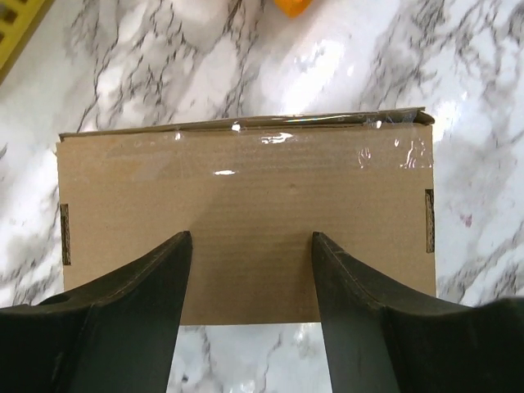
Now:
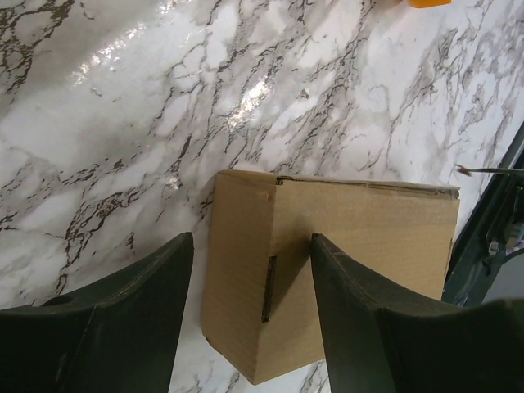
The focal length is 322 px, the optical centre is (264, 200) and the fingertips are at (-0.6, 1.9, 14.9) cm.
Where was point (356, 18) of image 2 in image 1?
[232, 66]
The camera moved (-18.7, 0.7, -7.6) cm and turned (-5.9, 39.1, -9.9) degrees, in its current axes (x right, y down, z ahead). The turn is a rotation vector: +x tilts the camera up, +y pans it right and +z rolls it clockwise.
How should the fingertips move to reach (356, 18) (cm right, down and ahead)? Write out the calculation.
Match in image 1: (232, 66)
Lens distortion: small
Corrected for the turn = (232, 66) rotated by (5.9, -39.1, 9.9) degrees = (-21, -66)
Disparity in x = -21 − 356 = -377 px
Pixels from centre = -21 − 264 = -285 px
Depth = (focal length × move right − pixels from centre × move ahead) / disparity = (322 × (-18.7) − (-285) × (-7.6)) / (-377) = (-6021.4 − 2166) / (-377) = -8187.4 / (-377) = 21.7 cm
Right of the camera ≈ 6.3 cm
Down from the camera ≈ -12.4 cm
Offset = (right, down, depth) − fingertips = (6.3, -12.4, 21.7) − (-0.6, 1.9, 14.9) = (6.9, -14.3, 6.8) cm
Would the fingertips close on that exact spot? no
